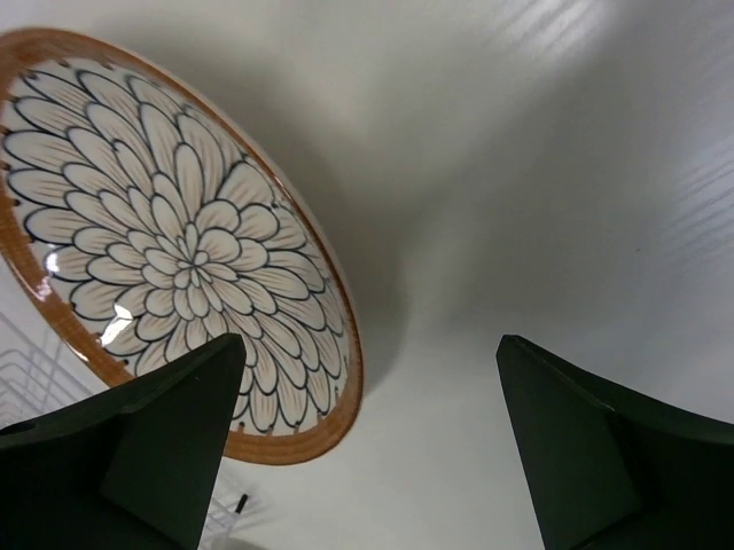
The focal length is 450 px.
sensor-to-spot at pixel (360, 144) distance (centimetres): 15
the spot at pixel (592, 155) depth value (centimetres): 12
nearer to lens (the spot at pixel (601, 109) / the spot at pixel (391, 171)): spot at pixel (601, 109)
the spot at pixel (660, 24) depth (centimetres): 10
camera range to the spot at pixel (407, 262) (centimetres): 17
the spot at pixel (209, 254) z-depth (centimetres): 21
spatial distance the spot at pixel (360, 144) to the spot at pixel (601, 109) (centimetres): 7
